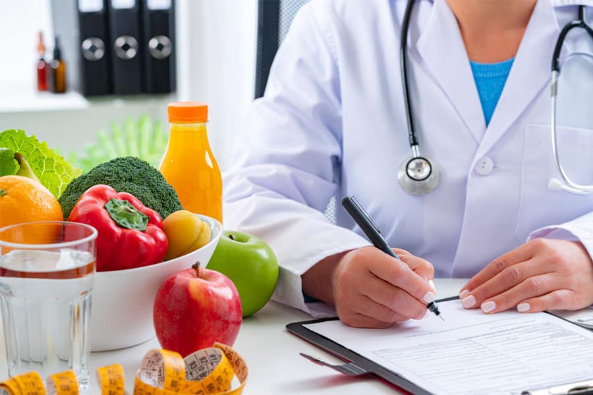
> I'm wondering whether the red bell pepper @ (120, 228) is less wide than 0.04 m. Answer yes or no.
no
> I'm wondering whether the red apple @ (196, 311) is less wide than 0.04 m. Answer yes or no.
no
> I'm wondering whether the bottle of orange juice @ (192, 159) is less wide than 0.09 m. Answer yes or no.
yes
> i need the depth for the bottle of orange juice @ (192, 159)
approximately 117.0 cm
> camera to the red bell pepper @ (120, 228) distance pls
approximately 97.3 cm
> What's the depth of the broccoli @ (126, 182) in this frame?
approximately 104.6 cm
